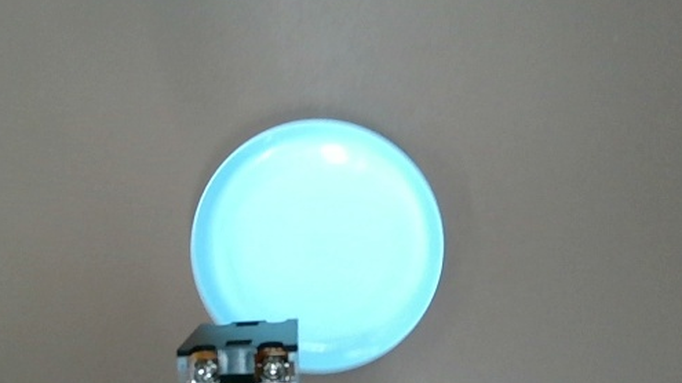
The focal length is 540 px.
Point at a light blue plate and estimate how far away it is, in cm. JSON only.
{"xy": [317, 222], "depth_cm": 40.6}
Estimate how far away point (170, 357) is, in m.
0.429
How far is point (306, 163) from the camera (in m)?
0.401
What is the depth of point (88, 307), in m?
0.429
